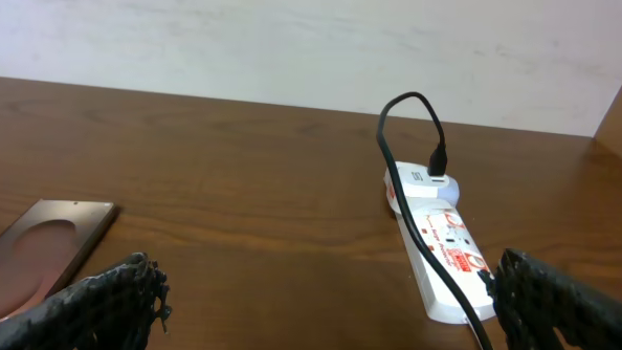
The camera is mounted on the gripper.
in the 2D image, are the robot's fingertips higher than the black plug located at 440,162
No

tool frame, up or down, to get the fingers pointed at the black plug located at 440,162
Down

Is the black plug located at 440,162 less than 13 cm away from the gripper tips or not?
No

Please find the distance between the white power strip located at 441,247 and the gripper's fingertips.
23.2 cm

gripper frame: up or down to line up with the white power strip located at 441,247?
Down

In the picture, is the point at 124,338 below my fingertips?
Yes

